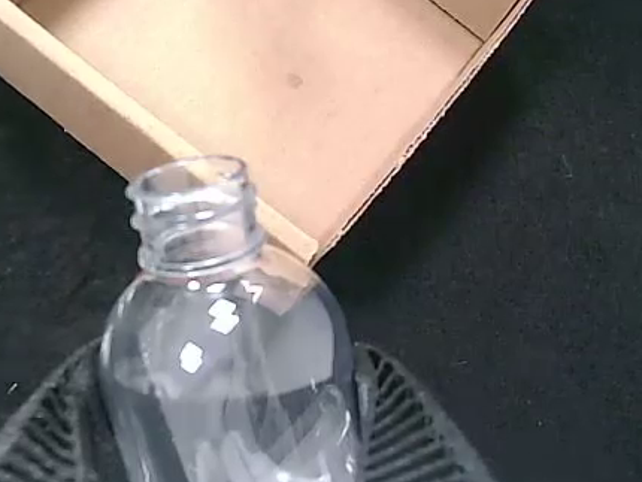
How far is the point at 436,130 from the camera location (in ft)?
0.919

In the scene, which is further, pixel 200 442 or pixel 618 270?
pixel 618 270

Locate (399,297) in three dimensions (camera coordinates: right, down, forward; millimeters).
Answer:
(29, 21, 253)

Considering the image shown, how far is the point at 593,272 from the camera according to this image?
27.3 cm

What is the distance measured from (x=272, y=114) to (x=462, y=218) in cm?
8.5

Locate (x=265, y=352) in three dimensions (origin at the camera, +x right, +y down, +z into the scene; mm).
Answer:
(-9, 18, 111)

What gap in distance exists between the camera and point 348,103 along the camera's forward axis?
0.279m

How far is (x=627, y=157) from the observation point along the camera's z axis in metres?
0.294

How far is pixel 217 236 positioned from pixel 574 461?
0.620 ft

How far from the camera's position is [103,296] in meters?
0.231

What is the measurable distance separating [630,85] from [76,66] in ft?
0.757

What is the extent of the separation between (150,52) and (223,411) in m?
0.197

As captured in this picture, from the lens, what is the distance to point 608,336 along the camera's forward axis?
0.266m

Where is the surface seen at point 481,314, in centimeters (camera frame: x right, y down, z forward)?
(5.9, 2.7, 25.8)

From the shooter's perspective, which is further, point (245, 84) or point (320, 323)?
point (245, 84)

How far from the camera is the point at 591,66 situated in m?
0.306

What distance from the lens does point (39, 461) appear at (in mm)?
92

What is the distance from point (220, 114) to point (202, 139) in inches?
0.54

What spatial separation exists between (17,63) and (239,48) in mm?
91

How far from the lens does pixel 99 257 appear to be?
0.235 metres

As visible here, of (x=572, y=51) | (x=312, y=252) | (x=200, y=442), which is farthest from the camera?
(x=572, y=51)

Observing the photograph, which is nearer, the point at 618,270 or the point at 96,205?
the point at 96,205

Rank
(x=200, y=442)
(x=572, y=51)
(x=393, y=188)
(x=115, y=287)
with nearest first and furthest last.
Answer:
(x=200, y=442)
(x=115, y=287)
(x=393, y=188)
(x=572, y=51)
